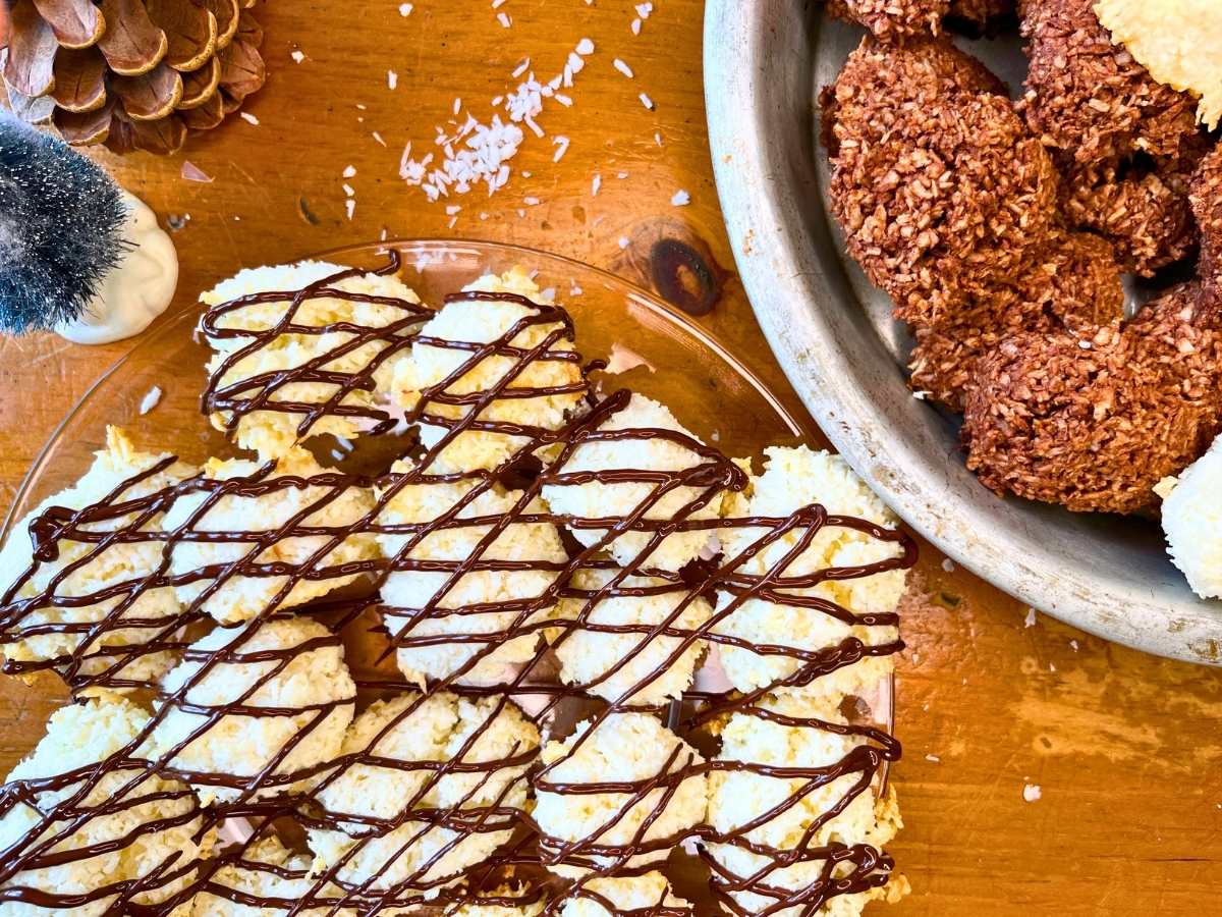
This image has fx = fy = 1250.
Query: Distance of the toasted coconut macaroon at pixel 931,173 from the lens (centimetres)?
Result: 26.6 cm or so.
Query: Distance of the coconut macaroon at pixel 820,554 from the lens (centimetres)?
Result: 28.1 cm or so.
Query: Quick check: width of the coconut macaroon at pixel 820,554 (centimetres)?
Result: The coconut macaroon at pixel 820,554: about 4.1 cm.
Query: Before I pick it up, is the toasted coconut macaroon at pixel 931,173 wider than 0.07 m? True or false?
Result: False
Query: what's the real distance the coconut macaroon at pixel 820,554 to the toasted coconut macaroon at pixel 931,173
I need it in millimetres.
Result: approx 86 mm
